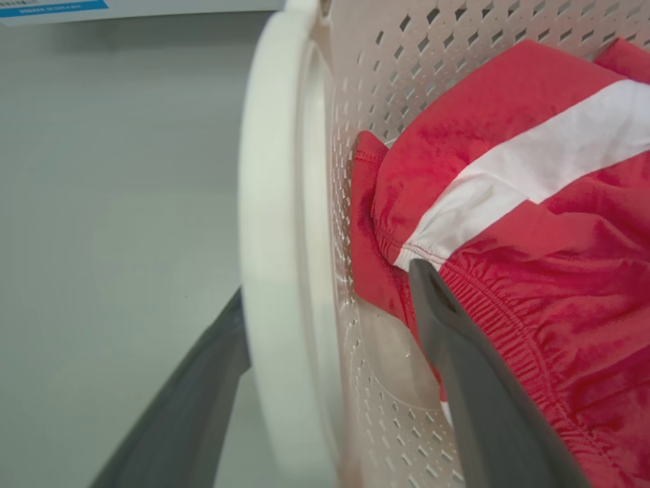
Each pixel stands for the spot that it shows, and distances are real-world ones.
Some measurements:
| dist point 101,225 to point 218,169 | 8.4 cm |
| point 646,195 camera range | 13.2 cm |
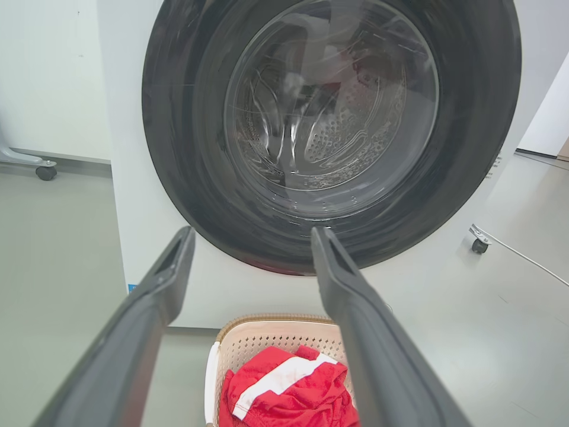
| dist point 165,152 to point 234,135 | 9.7 cm |
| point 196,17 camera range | 29.3 cm |
